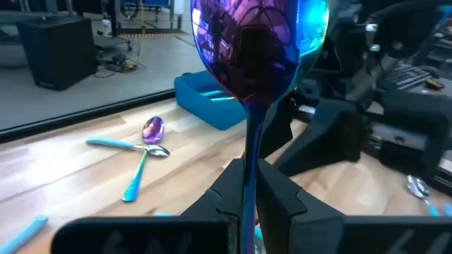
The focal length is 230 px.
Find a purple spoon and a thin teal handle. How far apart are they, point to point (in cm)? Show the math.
Purple spoon: at (152, 132), depth ≈ 46.0 cm
Thin teal handle: at (94, 140), depth ≈ 42.8 cm
Gap across the image ≈ 10.0 cm
Depth gap = 46.0 − 42.8 = 3.2 cm
Distance = √(gap across the image² + depth gap²) = √(10.0² + 3.2²) = 10.5 cm
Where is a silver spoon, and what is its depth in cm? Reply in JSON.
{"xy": [417, 185], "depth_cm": 47.6}
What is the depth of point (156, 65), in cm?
310.0
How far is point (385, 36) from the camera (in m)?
0.20
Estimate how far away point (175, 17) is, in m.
5.05
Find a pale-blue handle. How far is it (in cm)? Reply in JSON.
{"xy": [19, 240], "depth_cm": 26.6}
